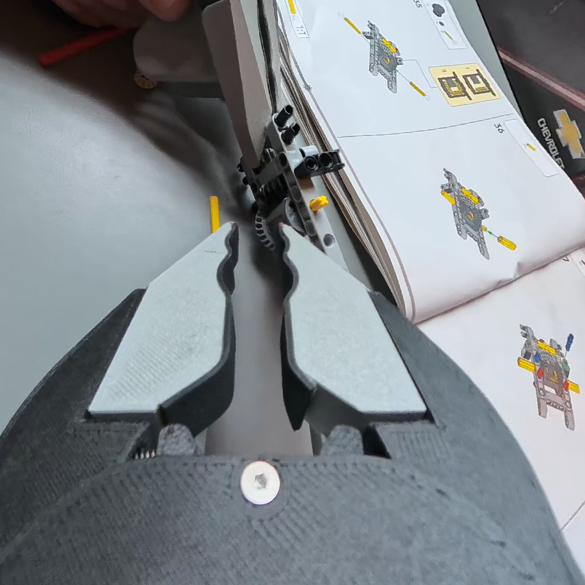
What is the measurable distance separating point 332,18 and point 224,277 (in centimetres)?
23.8

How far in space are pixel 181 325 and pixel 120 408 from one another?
24mm

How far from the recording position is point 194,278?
97 mm

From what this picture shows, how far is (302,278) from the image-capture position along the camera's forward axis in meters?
0.100

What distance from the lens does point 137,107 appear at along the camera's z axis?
16.2 centimetres

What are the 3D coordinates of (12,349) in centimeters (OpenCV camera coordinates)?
(-11.5, 2.3, 12.5)

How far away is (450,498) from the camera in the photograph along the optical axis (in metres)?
0.055

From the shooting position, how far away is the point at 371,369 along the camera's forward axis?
0.252 ft

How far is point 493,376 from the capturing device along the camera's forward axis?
21.3 centimetres

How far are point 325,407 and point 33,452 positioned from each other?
0.178 feet

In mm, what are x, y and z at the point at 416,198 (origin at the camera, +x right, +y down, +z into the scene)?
(76, -61, 211)

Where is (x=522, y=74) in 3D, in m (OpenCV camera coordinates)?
(0.196, -0.190, 0.286)

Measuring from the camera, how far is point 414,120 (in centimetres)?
23.5

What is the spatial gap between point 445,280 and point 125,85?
213 millimetres

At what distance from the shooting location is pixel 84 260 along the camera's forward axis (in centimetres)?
14.1

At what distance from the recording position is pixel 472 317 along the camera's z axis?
0.711 feet

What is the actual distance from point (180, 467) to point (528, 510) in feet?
0.178
